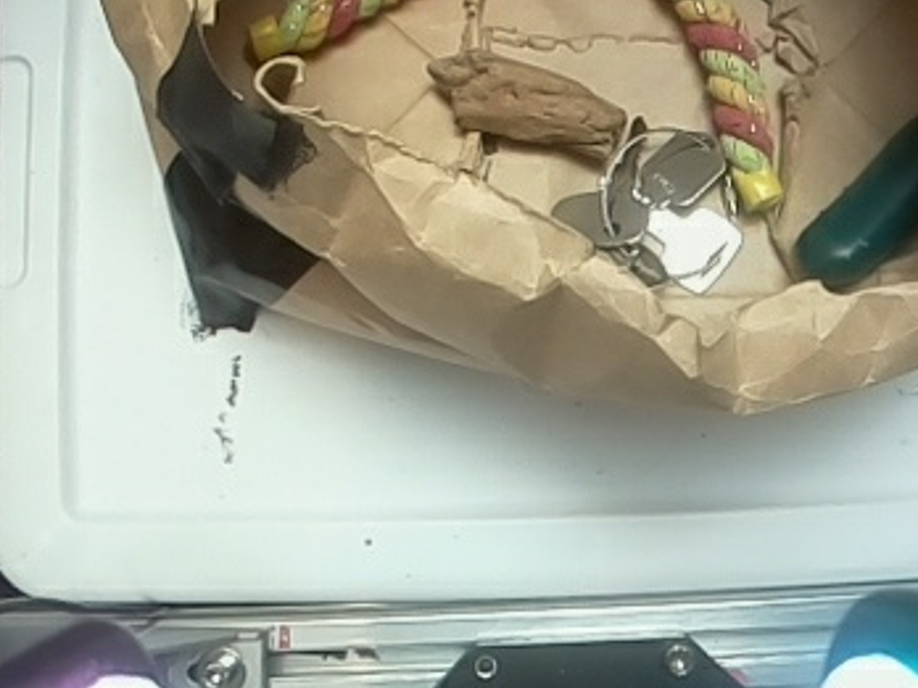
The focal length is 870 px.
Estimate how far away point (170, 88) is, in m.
0.187
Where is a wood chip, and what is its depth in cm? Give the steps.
Location: (528, 104)
Edge pixels: (431, 78), (621, 130)
Size in the image = √((621 − 431)² + (130 − 78)²) = 197 px
Physical size ≈ 6.6 cm
Depth = focal length × physical size / size in the image = 870 × 6.6 / 197 = 29.1 cm
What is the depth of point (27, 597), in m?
0.309
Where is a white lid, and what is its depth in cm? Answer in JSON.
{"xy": [592, 475], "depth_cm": 28.9}
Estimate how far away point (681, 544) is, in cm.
28.7
